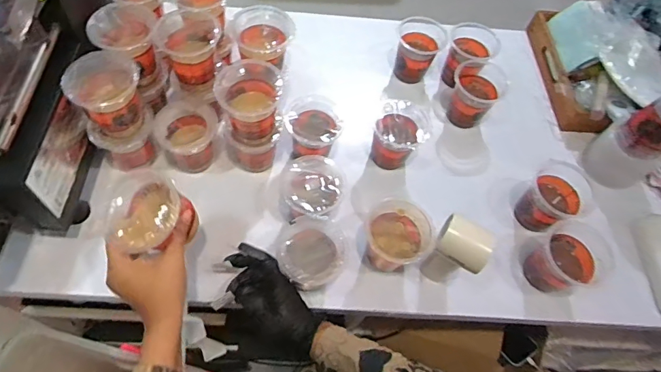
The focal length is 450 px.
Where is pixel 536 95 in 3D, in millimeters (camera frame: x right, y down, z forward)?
(397, -177, 883)

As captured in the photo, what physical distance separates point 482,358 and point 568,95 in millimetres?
519

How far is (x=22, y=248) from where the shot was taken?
662 millimetres

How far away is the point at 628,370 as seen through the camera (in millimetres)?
1495

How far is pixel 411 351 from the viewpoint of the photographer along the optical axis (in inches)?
38.04

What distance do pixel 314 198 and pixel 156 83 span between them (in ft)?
1.034

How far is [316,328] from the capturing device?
1.975ft

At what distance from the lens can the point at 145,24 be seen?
2.013 feet

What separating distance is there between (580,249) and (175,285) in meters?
0.550

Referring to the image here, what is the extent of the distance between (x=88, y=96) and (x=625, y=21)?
2.869ft

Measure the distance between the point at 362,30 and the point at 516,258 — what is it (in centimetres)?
51.0

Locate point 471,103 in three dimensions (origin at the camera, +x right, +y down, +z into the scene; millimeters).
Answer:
(234, -139, 758)

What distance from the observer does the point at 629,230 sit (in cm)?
74.8

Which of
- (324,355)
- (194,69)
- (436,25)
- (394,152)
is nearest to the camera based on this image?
(324,355)

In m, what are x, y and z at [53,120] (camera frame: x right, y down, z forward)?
(-0.350, -0.083, 0.545)

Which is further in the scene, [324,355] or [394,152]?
[394,152]

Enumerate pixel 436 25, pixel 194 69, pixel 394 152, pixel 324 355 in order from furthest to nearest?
pixel 436 25
pixel 394 152
pixel 194 69
pixel 324 355

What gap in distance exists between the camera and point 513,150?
0.877m

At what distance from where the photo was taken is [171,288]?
1.658ft

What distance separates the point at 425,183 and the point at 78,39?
566mm

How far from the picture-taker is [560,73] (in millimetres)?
850

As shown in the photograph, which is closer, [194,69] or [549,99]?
[194,69]

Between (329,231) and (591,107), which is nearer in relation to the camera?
(329,231)
